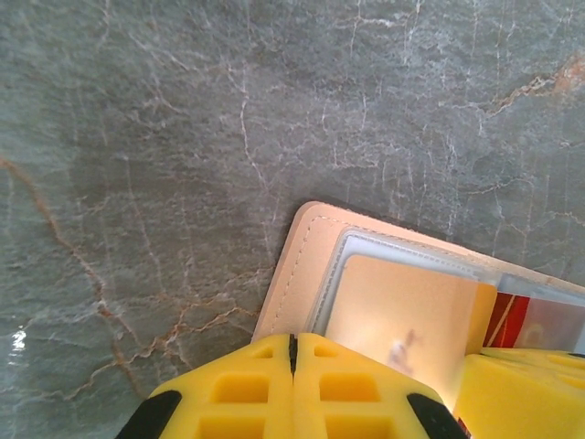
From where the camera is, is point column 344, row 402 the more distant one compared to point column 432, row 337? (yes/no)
No

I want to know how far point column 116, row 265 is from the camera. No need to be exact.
8 cm

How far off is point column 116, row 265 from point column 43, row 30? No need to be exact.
5 cm

